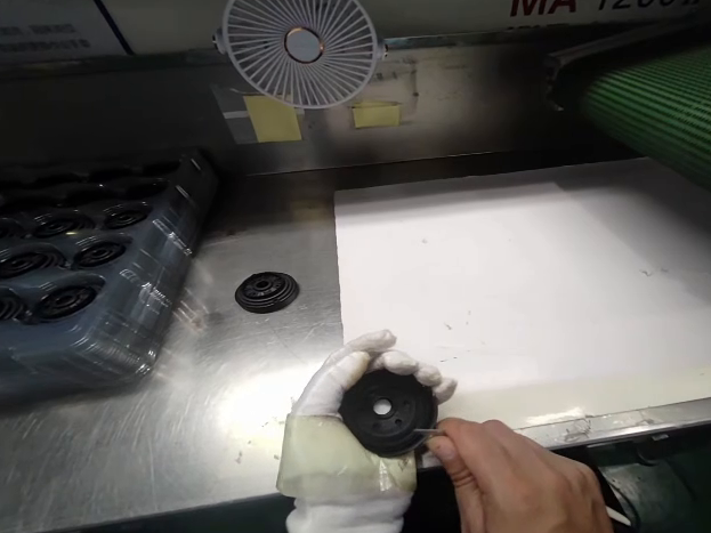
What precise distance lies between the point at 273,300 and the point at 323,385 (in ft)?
0.605

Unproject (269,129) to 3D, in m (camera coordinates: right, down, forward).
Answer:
(-0.130, -0.279, 0.559)

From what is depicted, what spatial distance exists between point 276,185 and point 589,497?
30.96 inches

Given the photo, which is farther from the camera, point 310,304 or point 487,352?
point 310,304

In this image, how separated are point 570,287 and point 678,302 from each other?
102 mm

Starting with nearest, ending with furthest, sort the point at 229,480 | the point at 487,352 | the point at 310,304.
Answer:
1. the point at 229,480
2. the point at 487,352
3. the point at 310,304

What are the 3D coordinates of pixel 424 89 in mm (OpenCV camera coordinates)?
(103, -351, 508)

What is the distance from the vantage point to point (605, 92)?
0.314 meters

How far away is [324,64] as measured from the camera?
1.267ft

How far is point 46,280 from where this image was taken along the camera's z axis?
376mm

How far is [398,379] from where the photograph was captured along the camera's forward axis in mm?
248

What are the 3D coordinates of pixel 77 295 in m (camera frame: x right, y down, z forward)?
(-0.243, 0.033, 0.356)

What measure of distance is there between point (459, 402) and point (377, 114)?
52.6cm

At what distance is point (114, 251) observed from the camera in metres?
0.404

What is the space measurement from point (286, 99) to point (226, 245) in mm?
246

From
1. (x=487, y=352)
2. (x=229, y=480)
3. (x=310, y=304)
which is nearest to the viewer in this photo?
(x=229, y=480)

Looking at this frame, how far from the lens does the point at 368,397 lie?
0.800ft

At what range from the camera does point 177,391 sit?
330 millimetres

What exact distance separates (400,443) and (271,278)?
9.55 inches

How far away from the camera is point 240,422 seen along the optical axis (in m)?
0.300

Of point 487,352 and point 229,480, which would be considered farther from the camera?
point 487,352

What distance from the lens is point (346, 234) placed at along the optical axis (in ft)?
1.563
